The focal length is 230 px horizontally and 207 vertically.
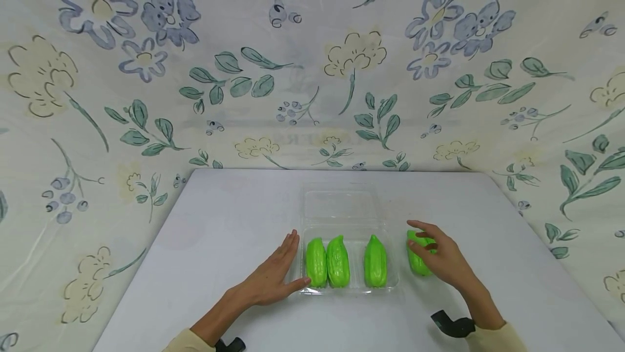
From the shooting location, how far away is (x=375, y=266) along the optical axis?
49.2 cm

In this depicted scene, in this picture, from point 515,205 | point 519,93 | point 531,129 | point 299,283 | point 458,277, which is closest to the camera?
point 458,277

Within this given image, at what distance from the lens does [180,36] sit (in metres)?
0.462

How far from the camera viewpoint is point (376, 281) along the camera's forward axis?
47.6 cm

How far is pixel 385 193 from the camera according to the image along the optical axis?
27.95 inches

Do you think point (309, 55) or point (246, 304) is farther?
point (309, 55)

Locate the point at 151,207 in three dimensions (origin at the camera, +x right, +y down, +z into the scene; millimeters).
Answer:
(-420, 87, 580)

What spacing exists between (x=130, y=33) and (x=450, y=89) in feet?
2.201

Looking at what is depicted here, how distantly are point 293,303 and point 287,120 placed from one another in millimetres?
479

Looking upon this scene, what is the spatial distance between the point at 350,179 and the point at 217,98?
0.458 meters

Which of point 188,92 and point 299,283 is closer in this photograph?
point 299,283

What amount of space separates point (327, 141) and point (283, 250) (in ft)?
1.161

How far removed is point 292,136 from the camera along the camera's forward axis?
0.668m

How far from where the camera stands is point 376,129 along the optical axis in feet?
2.155

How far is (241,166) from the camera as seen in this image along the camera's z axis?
29.78 inches

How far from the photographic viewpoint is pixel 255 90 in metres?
0.546

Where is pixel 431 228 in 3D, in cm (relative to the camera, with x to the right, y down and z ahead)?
(21.5, 11.0, 44.3)

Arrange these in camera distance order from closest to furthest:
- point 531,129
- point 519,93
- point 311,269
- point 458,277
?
point 458,277, point 311,269, point 519,93, point 531,129

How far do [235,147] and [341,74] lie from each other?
1.250ft

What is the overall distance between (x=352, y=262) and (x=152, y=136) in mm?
591

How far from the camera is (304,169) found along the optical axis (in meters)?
0.776

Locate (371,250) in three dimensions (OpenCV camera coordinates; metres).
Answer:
(0.118, 0.186, 0.528)

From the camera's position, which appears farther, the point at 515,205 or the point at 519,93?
the point at 515,205
